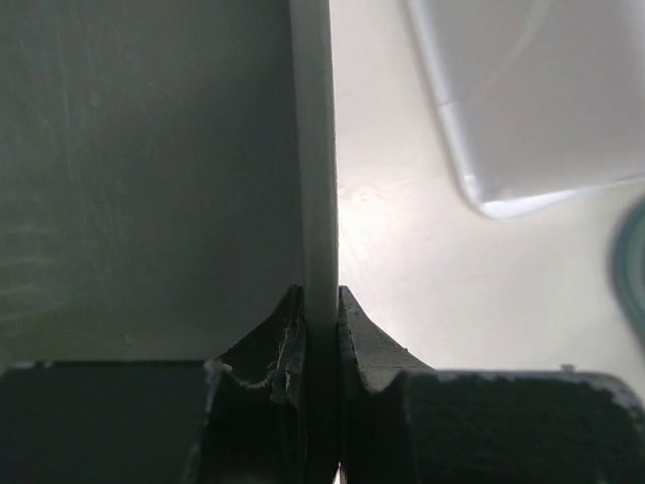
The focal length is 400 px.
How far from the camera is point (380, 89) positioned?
27.5cm

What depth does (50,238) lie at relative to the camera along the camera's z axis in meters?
0.160

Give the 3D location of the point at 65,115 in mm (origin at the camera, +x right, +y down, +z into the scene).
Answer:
(-100, -51, 152)

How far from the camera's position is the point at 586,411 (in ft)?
0.102

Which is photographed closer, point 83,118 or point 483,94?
point 83,118

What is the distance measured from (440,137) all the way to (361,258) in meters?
0.105

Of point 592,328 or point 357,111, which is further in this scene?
point 592,328

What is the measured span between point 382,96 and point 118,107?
0.595 ft

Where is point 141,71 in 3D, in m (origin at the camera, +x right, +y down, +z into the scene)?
(-0.068, -0.066, 0.147)

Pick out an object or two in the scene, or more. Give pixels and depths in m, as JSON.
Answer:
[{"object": "grey container", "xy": [151, 171], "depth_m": 0.154}]

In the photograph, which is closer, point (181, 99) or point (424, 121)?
point (181, 99)

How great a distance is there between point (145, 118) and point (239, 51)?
44mm

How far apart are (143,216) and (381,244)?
171mm

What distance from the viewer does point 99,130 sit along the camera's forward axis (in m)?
0.152

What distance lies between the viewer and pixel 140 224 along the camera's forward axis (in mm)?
158

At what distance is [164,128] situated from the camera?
0.151 meters

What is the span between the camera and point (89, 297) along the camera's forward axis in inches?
6.46

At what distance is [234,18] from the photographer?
143 millimetres
